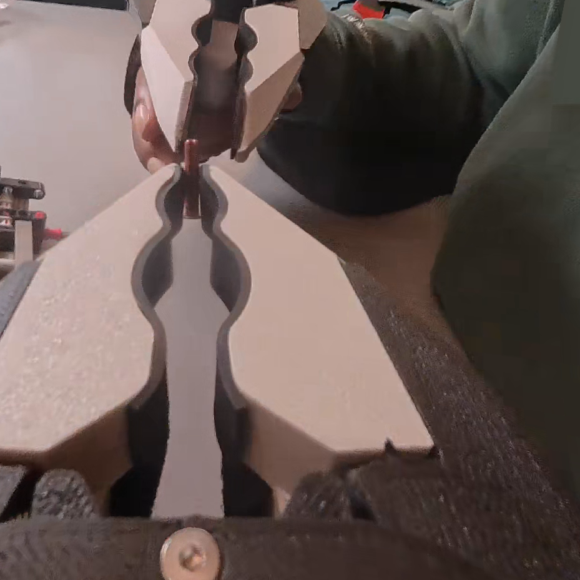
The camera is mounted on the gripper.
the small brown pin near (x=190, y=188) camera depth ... 4.8 in
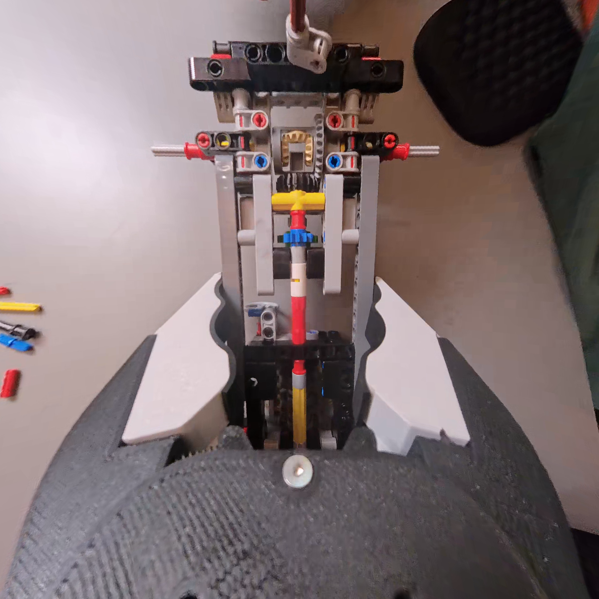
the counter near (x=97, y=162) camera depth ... 6.5 in
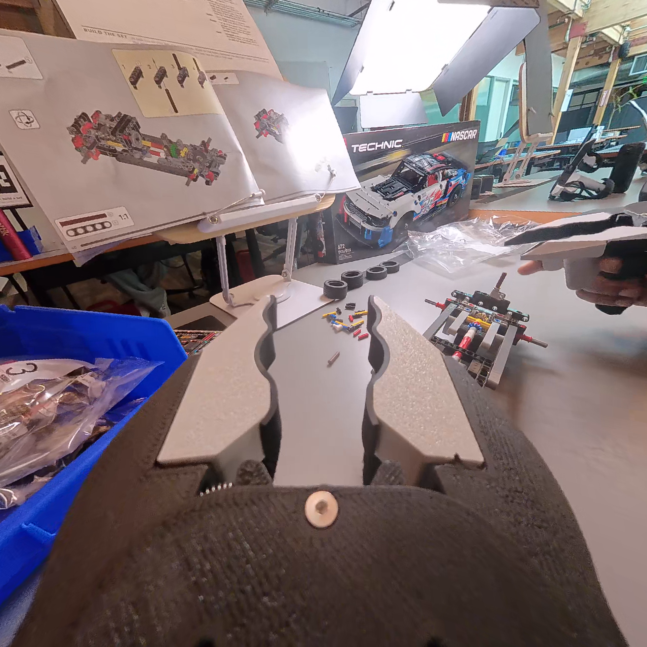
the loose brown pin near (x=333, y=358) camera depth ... 13.3 in
